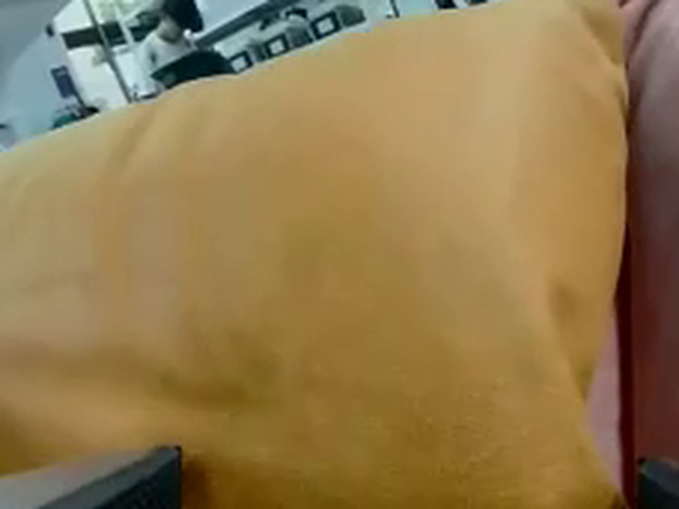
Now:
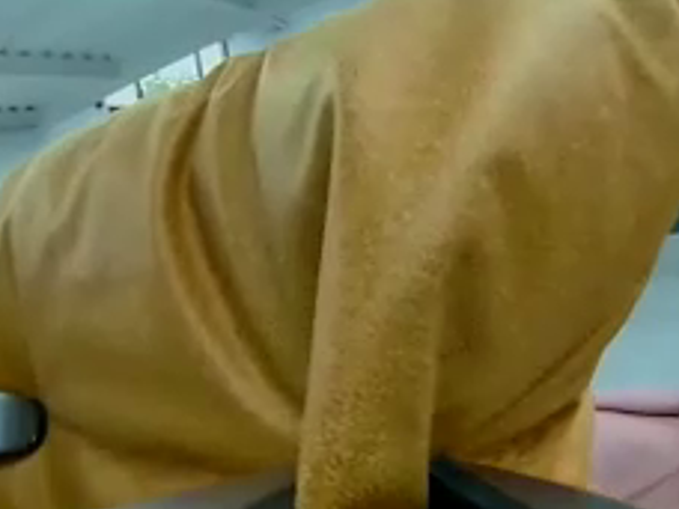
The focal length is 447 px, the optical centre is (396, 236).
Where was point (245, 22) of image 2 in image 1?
out of view
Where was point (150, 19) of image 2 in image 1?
out of view
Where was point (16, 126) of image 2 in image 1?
out of view
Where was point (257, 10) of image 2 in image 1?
out of view
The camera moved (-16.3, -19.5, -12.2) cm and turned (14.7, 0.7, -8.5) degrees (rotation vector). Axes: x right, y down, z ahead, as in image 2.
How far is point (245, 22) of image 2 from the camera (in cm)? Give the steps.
In image 1: out of view, so can't triangulate
Depth ~ 359.0 cm
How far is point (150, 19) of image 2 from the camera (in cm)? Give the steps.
In image 1: out of view, so can't triangulate
Depth ~ 338.7 cm
